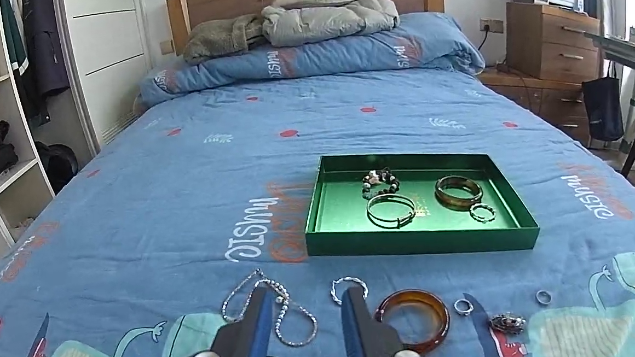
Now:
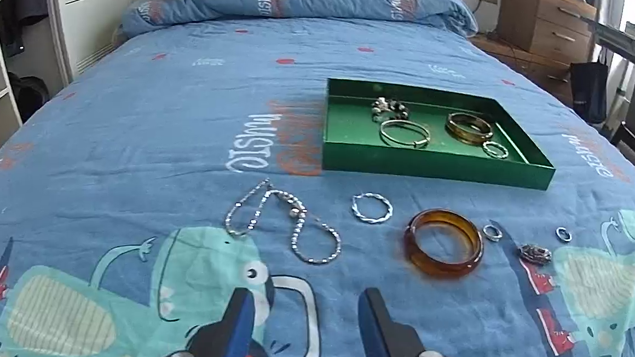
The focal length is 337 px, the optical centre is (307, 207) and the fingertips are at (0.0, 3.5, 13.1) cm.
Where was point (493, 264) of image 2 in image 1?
[460, 339]
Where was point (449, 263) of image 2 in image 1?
[414, 342]
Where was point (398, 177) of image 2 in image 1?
[378, 258]
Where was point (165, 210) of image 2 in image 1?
[172, 297]
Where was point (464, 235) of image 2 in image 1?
[434, 312]
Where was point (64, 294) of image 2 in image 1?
out of view
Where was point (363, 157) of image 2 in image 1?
[345, 242]
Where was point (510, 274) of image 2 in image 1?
[476, 348]
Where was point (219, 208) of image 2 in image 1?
[217, 296]
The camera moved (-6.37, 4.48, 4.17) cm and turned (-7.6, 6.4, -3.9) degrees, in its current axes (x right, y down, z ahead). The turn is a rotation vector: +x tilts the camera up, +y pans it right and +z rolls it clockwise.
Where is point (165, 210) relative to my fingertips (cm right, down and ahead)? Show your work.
Same point in image 1: (172, 297)
Lens distortion: too large to triangulate
Depth ~ 32.6 cm
Right of the camera ~ -14.6 cm
Down from the camera ~ 0.3 cm
From the fingertips = (right, down, depth) - fingertips = (-14.6, 0.3, 32.6) - (0.0, 3.5, 13.1) = (-14.6, -3.2, 19.5) cm
If I closed now, would that point be between the fingertips? no
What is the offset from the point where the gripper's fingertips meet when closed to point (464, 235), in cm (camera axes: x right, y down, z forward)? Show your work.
Same point in image 1: (434, 312)
Lens distortion: noticeable, but triangulation still works here
Corrected for the turn = (434, 312) rotated by (7.6, -6.4, 3.9) degrees = (384, 269)
Disparity in x = 384 - 464 = -80 px
Pixels from centre = 384 - 307 = 77 px
Depth = (focal length * move right - pixels from centre * move ahead) / disparity = (337 * (-6.37) - 77 * 4.17) / (-80) = (-2146.69 - 321.09) / (-80) = -2467.78 / (-80) = 30.8 cm
Right of the camera ~ 15.6 cm
Down from the camera ~ 2.8 cm
From the fingertips = (right, down, depth) - fingertips = (15.6, 2.8, 30.8) - (0.0, 3.5, 13.1) = (15.6, -0.7, 17.7) cm
If I closed now, would that point be between the fingertips? no
